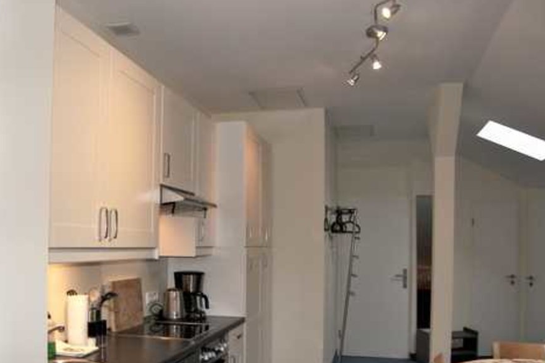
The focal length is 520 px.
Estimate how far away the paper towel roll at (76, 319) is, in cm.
267.9
